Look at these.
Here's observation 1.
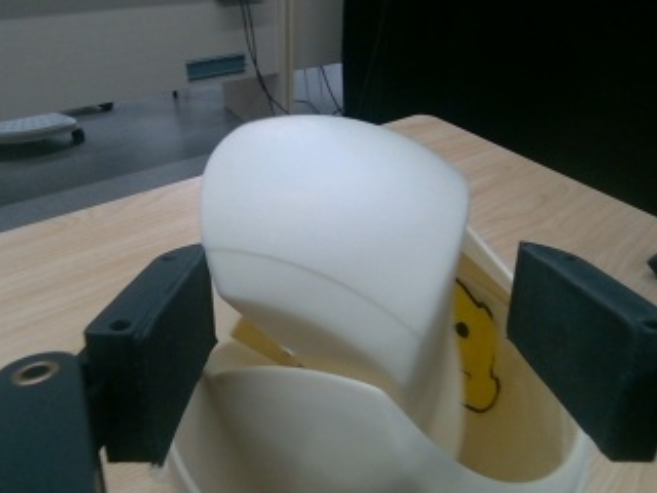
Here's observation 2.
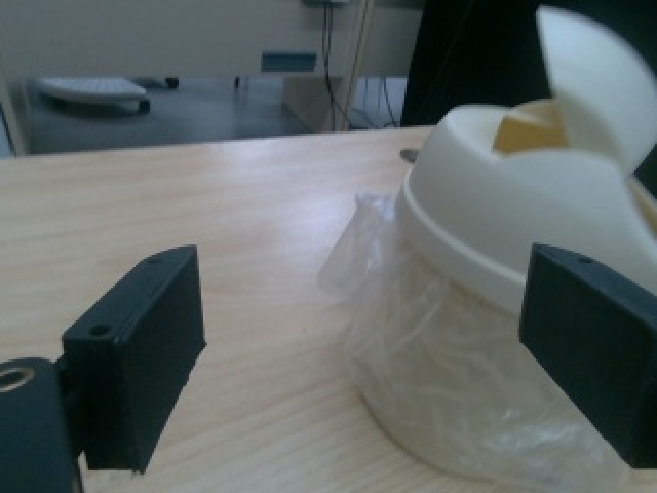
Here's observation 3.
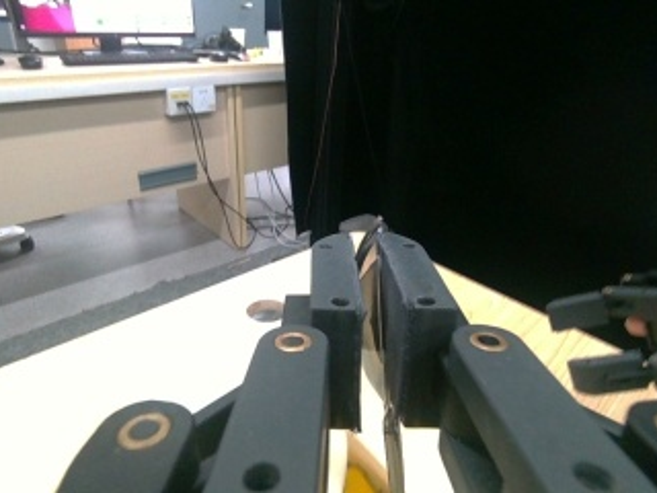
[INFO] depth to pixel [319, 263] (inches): 3.8
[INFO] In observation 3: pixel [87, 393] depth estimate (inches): 15.8
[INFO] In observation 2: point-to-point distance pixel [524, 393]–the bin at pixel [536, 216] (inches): 3.1
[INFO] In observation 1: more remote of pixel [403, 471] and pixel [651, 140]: pixel [651, 140]
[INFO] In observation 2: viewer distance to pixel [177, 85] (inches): 86.6
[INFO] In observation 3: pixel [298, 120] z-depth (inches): 58.2
